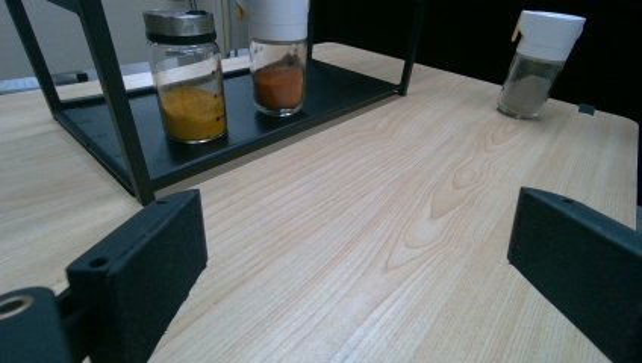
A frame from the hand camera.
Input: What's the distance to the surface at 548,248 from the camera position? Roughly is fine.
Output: The camera is 8cm from the surface at 548,248.
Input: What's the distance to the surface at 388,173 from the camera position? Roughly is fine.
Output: The camera is 32cm from the surface at 388,173.
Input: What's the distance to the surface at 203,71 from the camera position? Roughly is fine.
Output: The camera is 29cm from the surface at 203,71.
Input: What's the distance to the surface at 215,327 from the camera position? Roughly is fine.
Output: The camera is 17cm from the surface at 215,327.
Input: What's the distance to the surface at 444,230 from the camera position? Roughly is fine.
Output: The camera is 26cm from the surface at 444,230.
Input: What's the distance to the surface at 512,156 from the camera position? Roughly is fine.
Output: The camera is 37cm from the surface at 512,156.
